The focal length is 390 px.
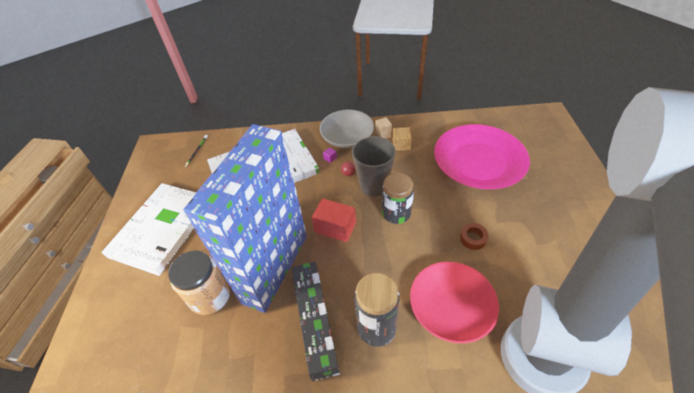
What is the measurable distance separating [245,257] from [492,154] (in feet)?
2.097

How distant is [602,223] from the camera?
1.360 ft

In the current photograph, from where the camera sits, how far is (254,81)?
2714 millimetres

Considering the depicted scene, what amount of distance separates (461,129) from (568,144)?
25.6 centimetres

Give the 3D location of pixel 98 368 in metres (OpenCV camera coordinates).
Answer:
(-0.425, 0.295, 0.667)

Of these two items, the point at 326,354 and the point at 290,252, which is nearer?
the point at 326,354

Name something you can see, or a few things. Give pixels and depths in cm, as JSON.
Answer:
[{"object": "box", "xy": [314, 322], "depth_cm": 65.6}, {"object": "block", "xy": [383, 128], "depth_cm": 96.5}, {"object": "bowl", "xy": [454, 302], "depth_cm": 70.2}]

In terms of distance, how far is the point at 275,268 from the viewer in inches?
27.75

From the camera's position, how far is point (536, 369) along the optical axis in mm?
594

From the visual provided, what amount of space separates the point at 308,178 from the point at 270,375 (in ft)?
1.438

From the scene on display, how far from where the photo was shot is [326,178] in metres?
0.920

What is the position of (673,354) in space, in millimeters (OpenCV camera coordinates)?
(218, 106, 260)

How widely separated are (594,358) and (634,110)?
318 mm

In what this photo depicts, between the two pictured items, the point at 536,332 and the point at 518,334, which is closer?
the point at 536,332

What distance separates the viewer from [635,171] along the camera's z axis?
0.332 meters

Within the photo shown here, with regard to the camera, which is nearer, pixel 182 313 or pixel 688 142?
pixel 688 142

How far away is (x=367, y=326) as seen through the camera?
0.600 m

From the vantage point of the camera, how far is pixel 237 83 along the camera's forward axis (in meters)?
2.707
